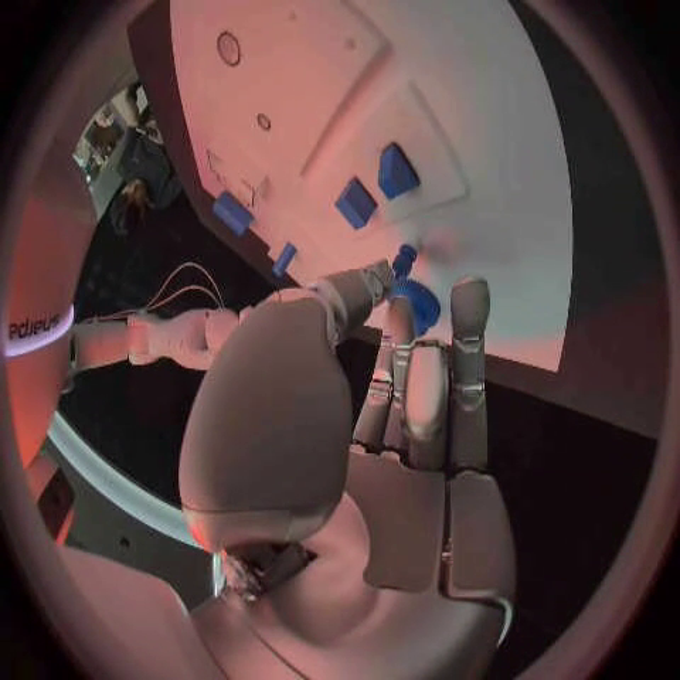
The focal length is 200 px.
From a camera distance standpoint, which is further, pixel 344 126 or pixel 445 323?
pixel 445 323

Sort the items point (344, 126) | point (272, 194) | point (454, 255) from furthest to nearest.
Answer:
point (272, 194), point (454, 255), point (344, 126)

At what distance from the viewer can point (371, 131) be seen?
0.077 m

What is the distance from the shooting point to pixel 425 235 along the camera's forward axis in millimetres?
119

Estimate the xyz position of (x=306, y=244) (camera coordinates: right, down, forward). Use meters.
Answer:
(-0.045, -0.098, 0.232)

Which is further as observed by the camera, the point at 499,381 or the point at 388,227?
the point at 499,381

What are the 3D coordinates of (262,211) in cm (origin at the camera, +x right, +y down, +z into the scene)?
(-10.7, -13.9, 22.7)

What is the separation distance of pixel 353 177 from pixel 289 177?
0.069 m

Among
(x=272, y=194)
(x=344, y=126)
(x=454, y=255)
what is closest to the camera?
(x=344, y=126)

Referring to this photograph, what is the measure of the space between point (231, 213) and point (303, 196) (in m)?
0.154

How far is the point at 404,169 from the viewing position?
8.0 cm

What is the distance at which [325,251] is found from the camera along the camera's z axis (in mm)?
222

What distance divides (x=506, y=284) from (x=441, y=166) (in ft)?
0.264

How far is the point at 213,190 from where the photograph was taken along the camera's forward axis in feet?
0.795

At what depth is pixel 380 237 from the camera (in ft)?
0.490

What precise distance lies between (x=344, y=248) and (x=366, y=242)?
0.033 m

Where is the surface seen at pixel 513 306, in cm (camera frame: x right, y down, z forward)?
(13.0, -2.0, 11.0)

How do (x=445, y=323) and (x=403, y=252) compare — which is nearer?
(x=403, y=252)

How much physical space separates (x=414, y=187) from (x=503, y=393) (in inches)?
11.08

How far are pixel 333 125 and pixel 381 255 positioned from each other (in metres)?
0.101

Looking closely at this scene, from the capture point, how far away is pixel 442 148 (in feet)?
0.212

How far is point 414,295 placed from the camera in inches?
6.56

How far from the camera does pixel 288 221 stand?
21.1 centimetres
